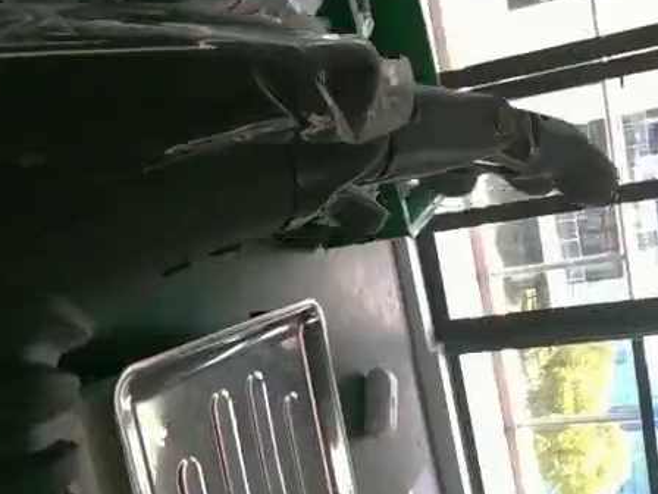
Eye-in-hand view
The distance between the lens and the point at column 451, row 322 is 2.296 m.
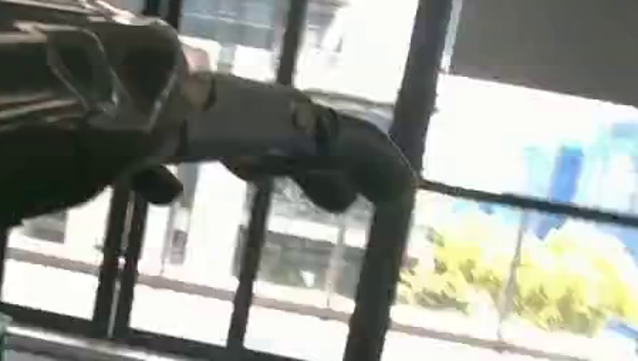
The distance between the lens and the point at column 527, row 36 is 1.615 m.
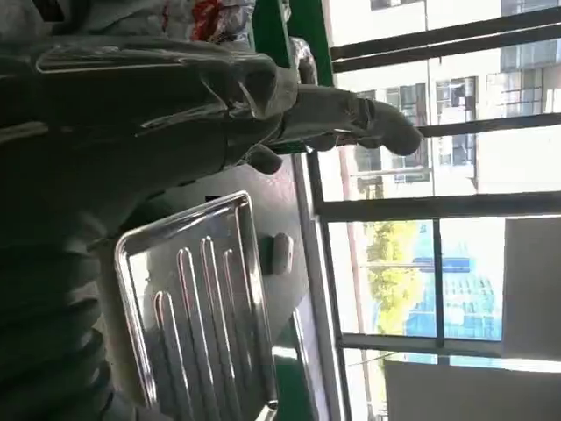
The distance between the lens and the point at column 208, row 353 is 0.397 m.
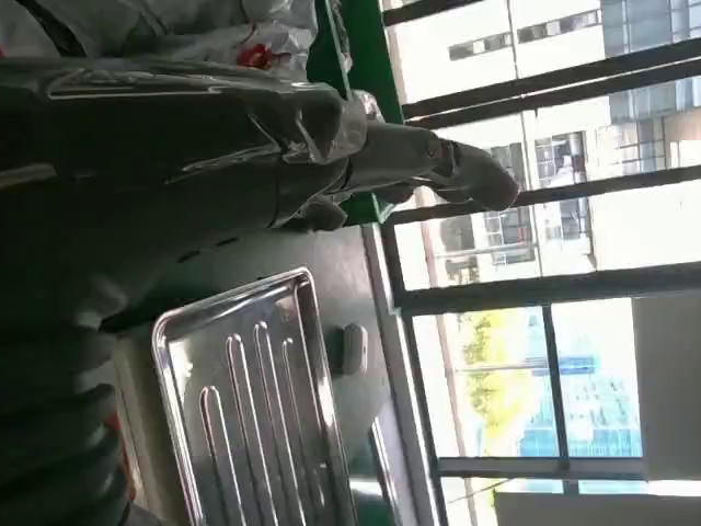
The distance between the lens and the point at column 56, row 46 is 0.273 m.
